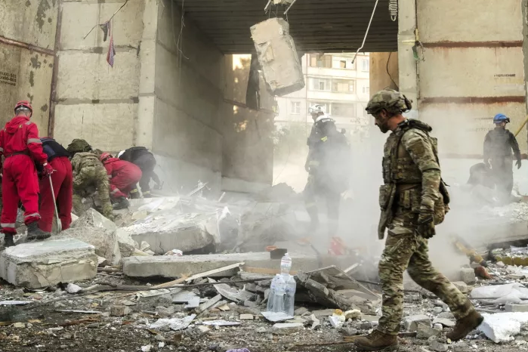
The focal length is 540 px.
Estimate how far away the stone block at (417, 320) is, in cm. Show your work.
Edge pixels: (403, 326), (430, 318)
True size ≈ 19.6 cm
Size in the image = √((430 - 403)² + (326 - 318)²) = 28 px
Depth = focal length × true size / size in the image = 540 × 19.6 / 28 = 378.0 cm
